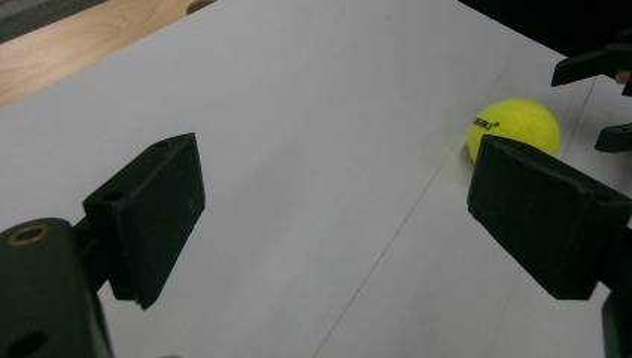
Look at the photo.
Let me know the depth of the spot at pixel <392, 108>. ~12.5 inches
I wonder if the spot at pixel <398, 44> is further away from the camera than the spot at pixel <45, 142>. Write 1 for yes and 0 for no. 1
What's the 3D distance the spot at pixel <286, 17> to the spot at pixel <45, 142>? ~10.3 inches
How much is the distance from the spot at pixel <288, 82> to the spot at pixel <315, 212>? ~5.4 inches
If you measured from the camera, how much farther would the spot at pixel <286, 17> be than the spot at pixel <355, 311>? ~6.0 inches
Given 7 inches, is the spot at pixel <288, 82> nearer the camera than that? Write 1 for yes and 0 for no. 0
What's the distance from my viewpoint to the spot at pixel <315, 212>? ~9.7 inches
